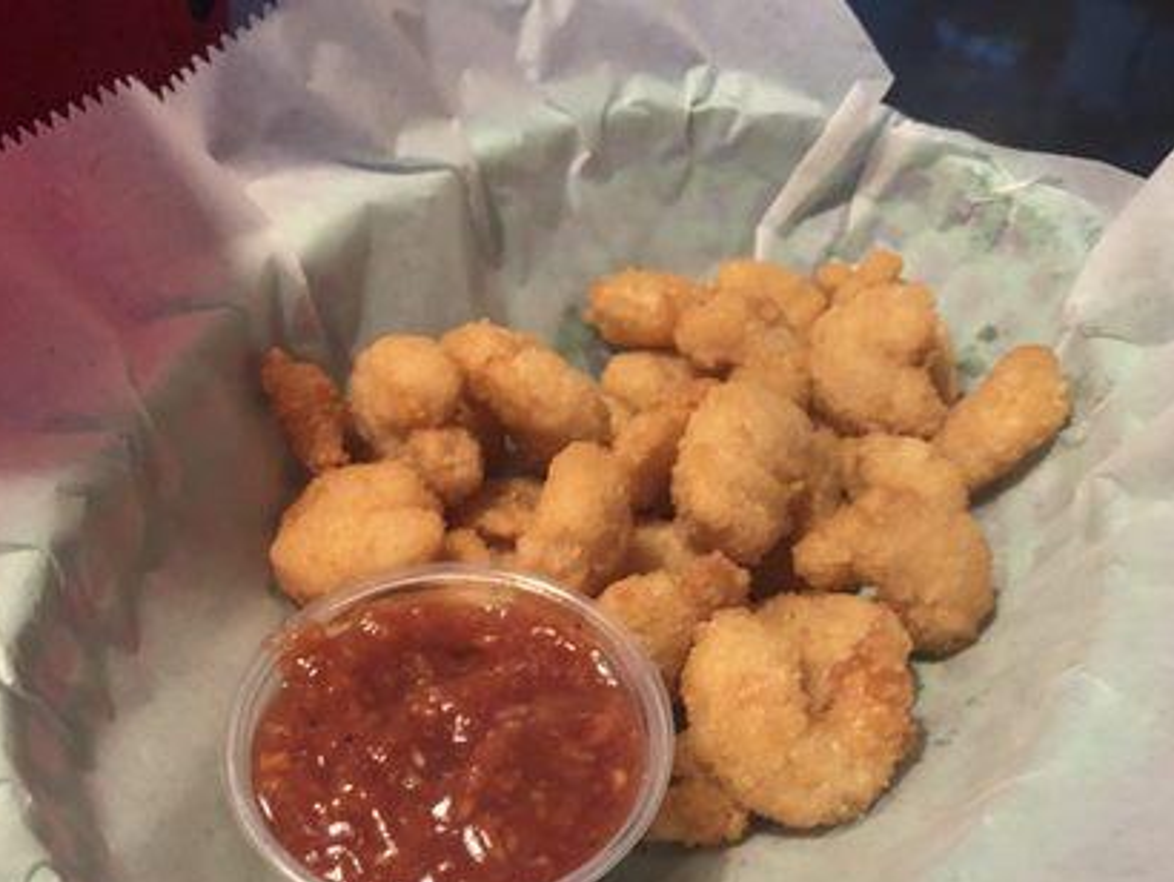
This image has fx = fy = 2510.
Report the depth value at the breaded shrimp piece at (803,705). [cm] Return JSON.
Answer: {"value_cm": 38.3}
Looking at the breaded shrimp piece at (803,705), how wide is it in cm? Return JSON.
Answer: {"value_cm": 3.6}
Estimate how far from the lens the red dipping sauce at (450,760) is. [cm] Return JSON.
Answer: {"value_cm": 36.0}
